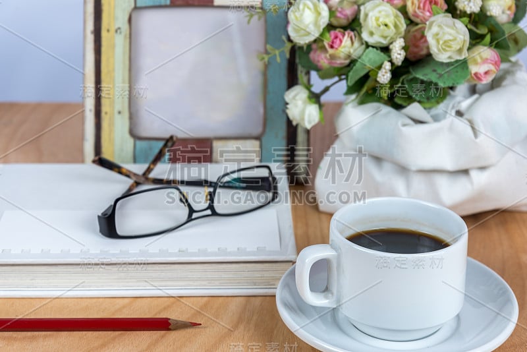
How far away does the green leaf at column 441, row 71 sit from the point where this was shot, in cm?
About 72.1 cm from the camera.
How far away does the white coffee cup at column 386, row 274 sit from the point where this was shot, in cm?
About 57.4 cm from the camera.
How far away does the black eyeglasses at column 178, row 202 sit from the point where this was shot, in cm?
About 74.0 cm from the camera.
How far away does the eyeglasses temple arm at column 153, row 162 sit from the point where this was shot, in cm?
About 78.6 cm from the camera.
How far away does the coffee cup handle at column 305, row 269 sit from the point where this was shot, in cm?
About 58.9 cm from the camera.
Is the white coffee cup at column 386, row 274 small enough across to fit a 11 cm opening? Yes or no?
Yes.
